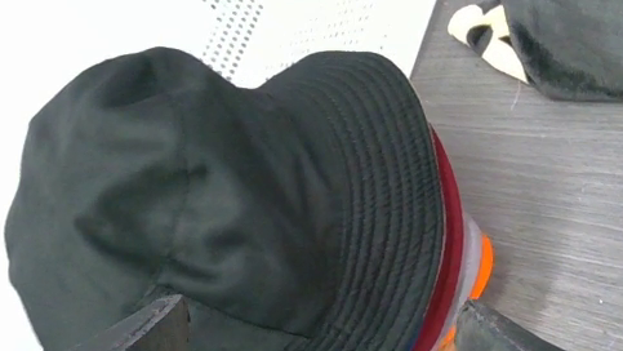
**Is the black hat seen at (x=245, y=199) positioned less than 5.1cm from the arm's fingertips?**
No

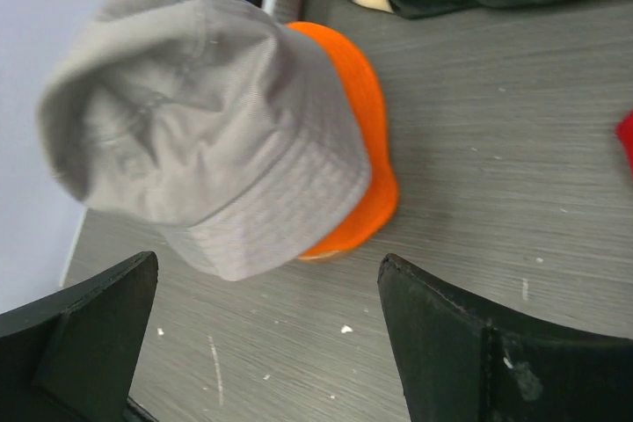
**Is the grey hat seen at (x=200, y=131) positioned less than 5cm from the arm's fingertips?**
No

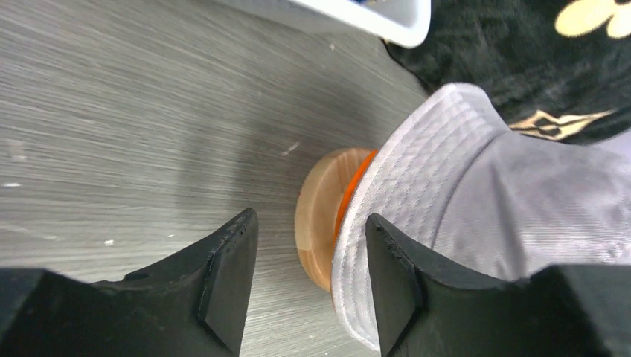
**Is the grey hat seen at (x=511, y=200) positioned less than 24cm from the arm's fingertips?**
Yes

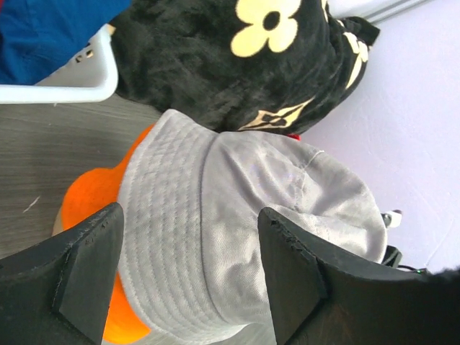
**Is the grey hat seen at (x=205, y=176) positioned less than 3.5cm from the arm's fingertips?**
No

